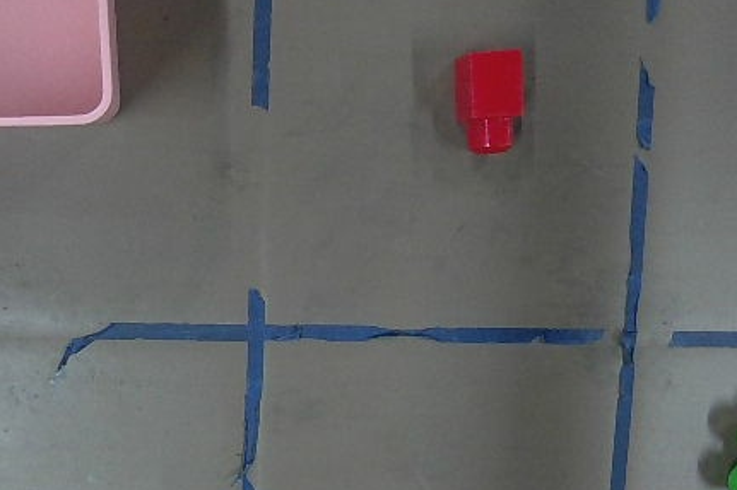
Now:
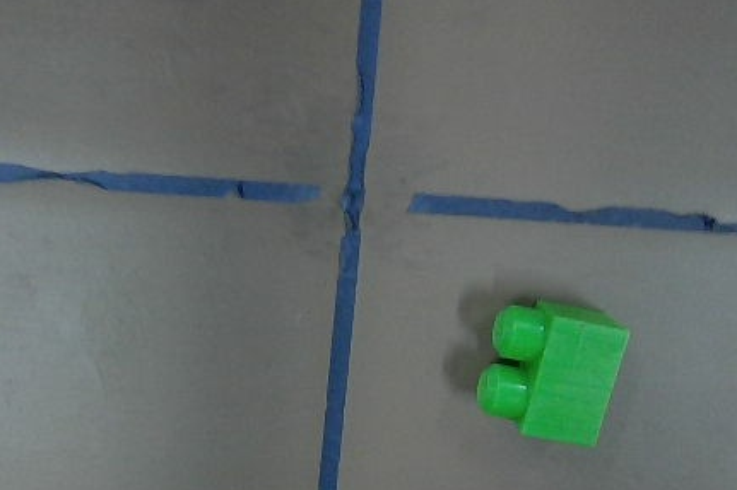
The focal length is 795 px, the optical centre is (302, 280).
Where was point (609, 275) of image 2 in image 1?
out of view
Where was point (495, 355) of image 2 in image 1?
out of view
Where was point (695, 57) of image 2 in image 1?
out of view
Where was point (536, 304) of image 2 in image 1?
out of view
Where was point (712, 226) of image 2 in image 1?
out of view
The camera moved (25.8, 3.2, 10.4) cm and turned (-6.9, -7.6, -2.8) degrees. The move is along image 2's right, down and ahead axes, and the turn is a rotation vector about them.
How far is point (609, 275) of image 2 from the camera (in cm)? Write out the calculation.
Same point in image 1: out of view, so can't triangulate
Estimated depth ≈ 37.5 cm
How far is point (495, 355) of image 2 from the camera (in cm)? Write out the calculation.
Same point in image 1: out of view, so can't triangulate
Estimated depth ≈ 38.7 cm
